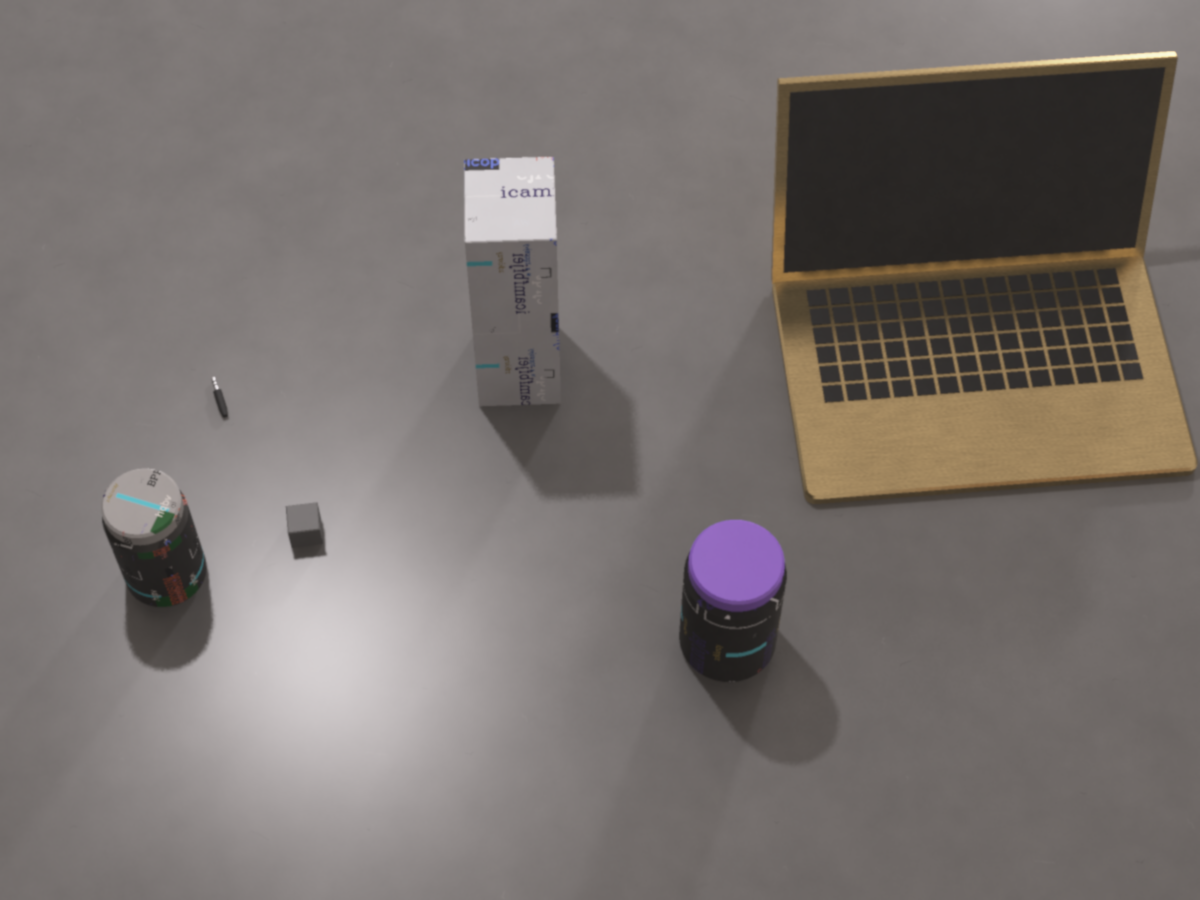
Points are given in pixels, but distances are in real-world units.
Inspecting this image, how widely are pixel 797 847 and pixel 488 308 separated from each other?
0.464 m

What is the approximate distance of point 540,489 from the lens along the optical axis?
1740mm

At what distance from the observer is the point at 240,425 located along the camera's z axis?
177.1 centimetres

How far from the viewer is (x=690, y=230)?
1872 millimetres

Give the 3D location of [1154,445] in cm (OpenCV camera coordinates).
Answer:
(44.5, -0.4, 174.8)

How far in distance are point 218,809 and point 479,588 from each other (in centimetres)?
26.1

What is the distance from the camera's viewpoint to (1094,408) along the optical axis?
176.6 cm

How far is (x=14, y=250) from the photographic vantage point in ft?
6.101

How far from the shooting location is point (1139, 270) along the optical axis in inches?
72.29

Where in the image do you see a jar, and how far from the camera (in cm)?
(732, 600), 154.2 cm

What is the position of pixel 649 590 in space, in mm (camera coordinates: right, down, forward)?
(39, 109, 1694)

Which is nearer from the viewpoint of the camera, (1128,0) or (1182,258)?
(1182,258)

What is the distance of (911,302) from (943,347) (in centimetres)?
5.1

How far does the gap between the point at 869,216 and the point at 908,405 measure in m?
0.161

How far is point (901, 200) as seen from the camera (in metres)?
1.785

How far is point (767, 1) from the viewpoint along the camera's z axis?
2.005 metres

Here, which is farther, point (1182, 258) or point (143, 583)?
point (1182, 258)

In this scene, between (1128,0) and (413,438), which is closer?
(413,438)
